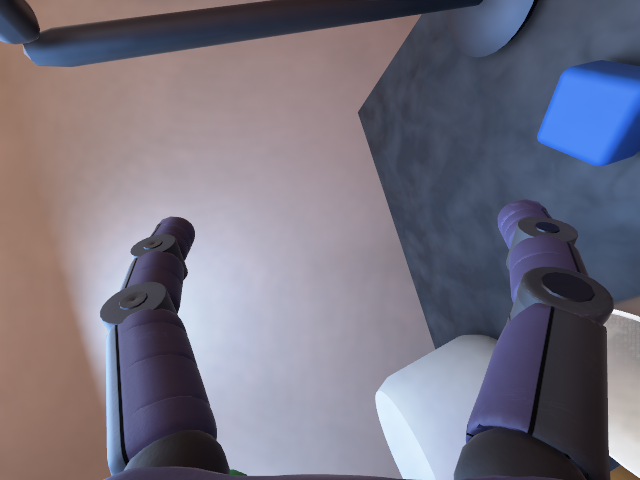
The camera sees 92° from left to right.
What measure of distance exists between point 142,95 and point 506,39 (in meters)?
0.805

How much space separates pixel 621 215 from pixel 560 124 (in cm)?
8.0

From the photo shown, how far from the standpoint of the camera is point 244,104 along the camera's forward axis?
2.655 ft

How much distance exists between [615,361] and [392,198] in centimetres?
35.6

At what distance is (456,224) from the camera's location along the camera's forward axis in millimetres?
382

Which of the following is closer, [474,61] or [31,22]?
[31,22]

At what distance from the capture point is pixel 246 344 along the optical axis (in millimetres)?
756

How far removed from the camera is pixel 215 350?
74.1cm

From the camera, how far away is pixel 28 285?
675 mm

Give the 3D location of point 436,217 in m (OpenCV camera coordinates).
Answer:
(0.158, -0.031, 0.417)

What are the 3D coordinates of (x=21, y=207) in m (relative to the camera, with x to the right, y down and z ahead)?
(-0.666, -0.072, 0.686)

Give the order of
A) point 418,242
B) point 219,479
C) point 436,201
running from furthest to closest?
1. point 418,242
2. point 436,201
3. point 219,479

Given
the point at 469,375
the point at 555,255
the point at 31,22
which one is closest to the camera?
the point at 555,255

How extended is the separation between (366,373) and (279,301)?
30.0cm

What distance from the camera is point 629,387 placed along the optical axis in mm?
194

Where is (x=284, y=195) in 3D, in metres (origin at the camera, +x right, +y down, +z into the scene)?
(-0.093, -0.117, 0.809)

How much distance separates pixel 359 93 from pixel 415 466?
0.861m

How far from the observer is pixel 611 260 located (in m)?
0.229

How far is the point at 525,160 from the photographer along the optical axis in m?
0.270

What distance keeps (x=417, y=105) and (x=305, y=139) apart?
1.604 feet

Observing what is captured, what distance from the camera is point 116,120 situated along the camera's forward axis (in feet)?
2.434

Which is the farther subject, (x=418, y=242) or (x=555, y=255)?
(x=418, y=242)

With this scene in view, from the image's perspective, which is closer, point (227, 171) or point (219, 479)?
point (219, 479)
